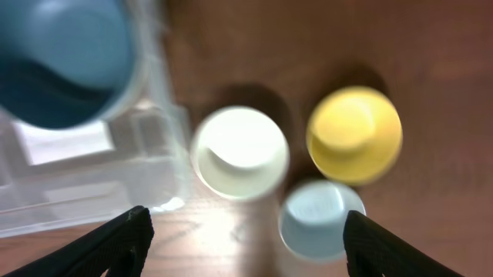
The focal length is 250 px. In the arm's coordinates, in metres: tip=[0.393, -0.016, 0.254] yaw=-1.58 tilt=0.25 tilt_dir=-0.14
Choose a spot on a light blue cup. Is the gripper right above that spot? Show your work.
Light blue cup: at (69, 55)
Going straight down, the gripper lands at: (239, 128)
Error right in the picture ≈ -0.216 m
Error up in the picture ≈ 0.096 m
Picture right, in the arm's axes = (cos(yaw), sin(yaw)) = (cos(-1.58), sin(-1.58)) = (-0.009, -1.000)
Picture up, in the arm's axes = (-sin(yaw), cos(yaw)) = (1.000, -0.009)
Move = error right · picture right + error up · picture up = -0.216 · (-0.009, -1.000) + 0.096 · (1.000, -0.009) = (0.098, 0.215) m
New position = tip + move = (0.393, -0.016) + (0.098, 0.215) = (0.491, 0.199) m
Distance to move = √(0.098² + 0.215²) = 0.236 m
Lined up (within 0.02 m)? 0.236 ≥ 0.02, so no
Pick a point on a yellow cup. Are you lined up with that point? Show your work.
Yellow cup: at (355, 128)
Going straight down, the gripper lands at: (239, 128)
Error right in the picture ≈ 0.162 m
Error up in the picture ≈ 0.000 m
Picture right, in the arm's axes = (cos(yaw), sin(yaw)) = (cos(-1.58), sin(-1.58)) = (-0.009, -1.000)
Picture up, in the arm's axes = (-sin(yaw), cos(yaw)) = (1.000, -0.009)
Move = error right · picture right + error up · picture up = 0.162 · (-0.009, -1.000) + 0.000 · (1.000, -0.009) = (-0.001, -0.162) m
New position = tip + move = (0.393, -0.016) + (-0.001, -0.162) = (0.392, -0.178) m
Distance to move = √((-0.001)² + (-0.162)²) = 0.162 m
Lined up (within 0.02 m)? 0.162 ≥ 0.02, so no
